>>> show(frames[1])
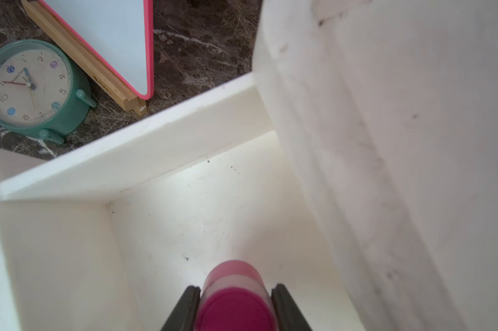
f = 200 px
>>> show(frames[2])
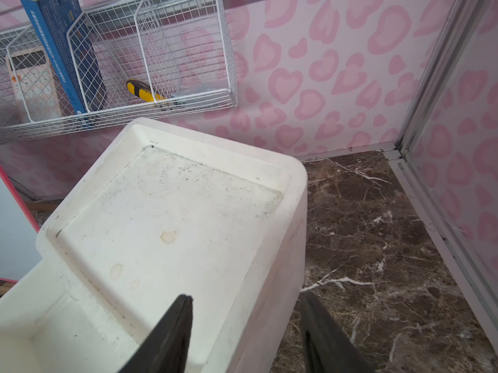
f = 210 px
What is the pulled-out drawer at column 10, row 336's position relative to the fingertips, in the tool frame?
left 11.4 inches, down 7.2 inches, forward 3.6 inches
